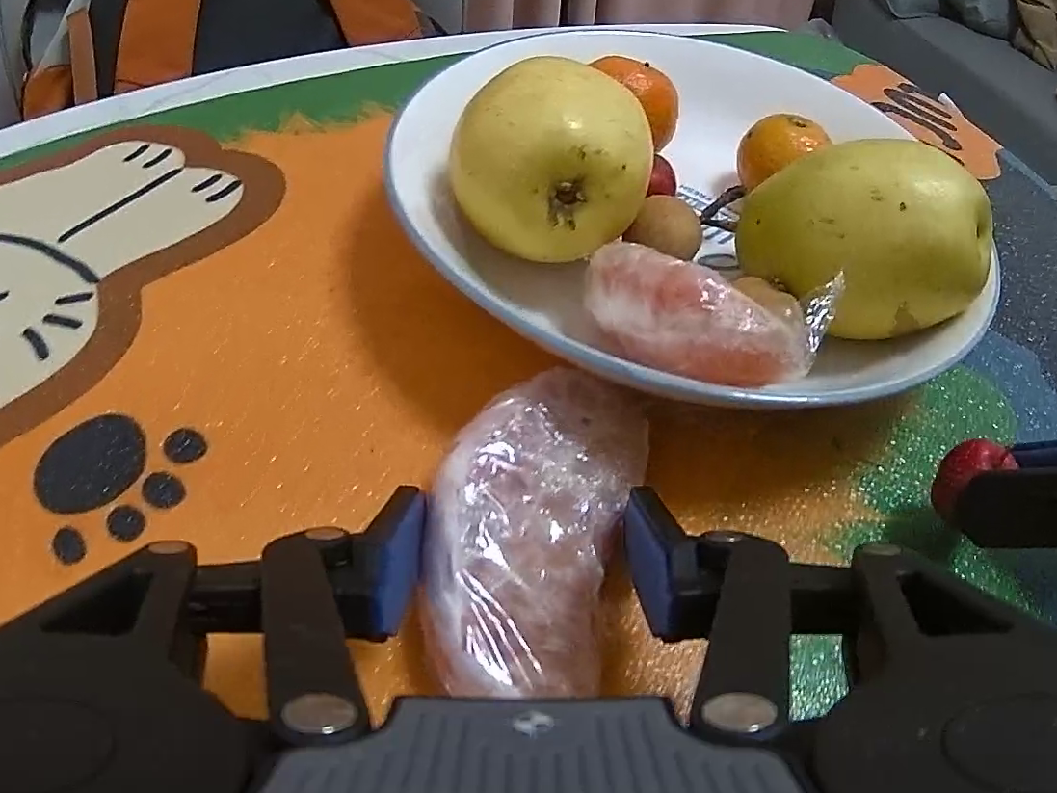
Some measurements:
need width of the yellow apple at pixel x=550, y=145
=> 2.2 inches
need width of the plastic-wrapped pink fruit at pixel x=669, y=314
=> 1.0 inches
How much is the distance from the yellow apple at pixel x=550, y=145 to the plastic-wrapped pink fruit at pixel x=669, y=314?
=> 2.2 inches
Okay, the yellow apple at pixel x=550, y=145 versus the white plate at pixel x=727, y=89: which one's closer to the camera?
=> the yellow apple
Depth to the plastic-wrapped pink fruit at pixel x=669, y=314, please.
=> 6.2 inches
